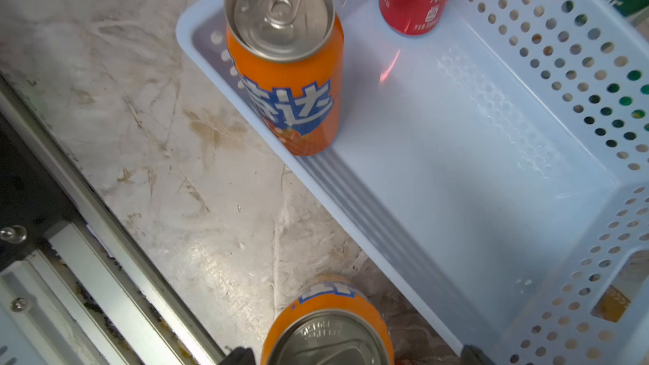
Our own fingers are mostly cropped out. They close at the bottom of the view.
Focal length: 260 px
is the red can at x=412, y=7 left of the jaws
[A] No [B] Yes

A

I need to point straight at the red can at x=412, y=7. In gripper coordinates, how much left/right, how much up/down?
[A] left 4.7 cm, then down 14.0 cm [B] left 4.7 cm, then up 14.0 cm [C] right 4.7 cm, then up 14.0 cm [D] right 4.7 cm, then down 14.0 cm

C

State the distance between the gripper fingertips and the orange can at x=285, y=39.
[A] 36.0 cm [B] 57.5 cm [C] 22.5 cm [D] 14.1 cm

D

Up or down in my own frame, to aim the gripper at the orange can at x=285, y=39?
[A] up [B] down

A

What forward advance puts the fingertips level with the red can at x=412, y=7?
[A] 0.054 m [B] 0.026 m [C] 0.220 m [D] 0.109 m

C

